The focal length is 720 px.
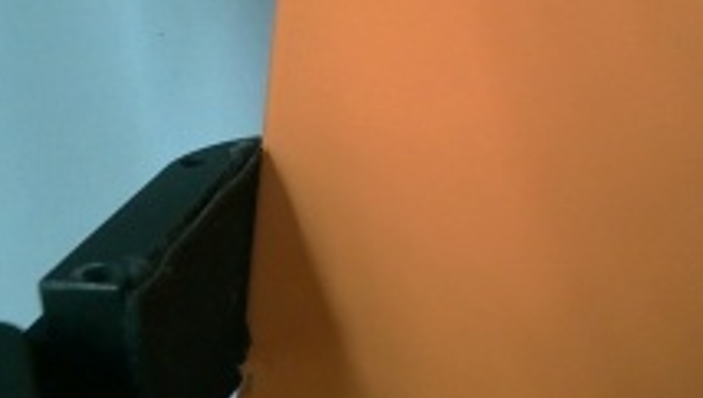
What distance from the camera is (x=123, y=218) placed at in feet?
0.242

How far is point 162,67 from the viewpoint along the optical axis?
17.5 centimetres

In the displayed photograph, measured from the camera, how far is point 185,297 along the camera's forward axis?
7.0 cm

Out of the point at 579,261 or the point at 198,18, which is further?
the point at 198,18

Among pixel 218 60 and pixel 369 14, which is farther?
pixel 218 60

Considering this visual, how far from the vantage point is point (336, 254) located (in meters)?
0.081

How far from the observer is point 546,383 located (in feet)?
0.245

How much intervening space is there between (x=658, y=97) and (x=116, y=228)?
0.059 m

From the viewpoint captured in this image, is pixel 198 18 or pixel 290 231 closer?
pixel 290 231

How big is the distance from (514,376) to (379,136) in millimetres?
30

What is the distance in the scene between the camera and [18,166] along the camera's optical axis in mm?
175

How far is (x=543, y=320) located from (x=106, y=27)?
0.141 m

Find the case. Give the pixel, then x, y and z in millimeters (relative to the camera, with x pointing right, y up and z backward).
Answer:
(543,64), at (22, 16, -80)

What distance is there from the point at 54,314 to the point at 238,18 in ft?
0.400

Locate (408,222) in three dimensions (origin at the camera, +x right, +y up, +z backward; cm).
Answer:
(0.7, -0.2, -8.0)

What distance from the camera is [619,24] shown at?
8.0 cm

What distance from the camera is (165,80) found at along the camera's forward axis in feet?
0.571

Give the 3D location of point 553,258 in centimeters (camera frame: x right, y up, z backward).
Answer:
(2.2, -0.7, -7.7)
